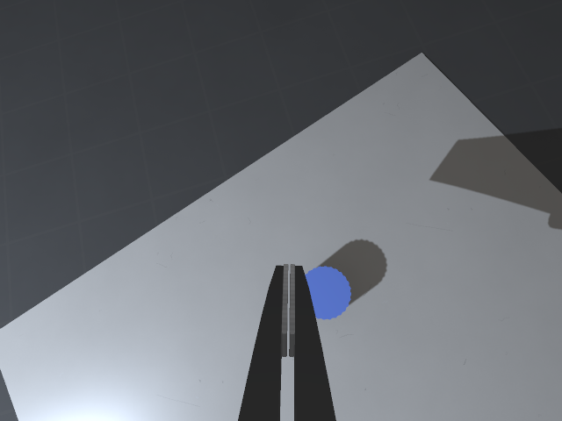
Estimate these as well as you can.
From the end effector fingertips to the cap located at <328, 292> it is 2.4 in.
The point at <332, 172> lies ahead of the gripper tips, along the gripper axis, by 4.4 in.
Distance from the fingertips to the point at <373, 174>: 4.9 in.
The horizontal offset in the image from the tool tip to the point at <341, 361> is 1.4 in to the right.
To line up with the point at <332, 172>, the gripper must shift right.
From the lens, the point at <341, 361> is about 8.2 in away.
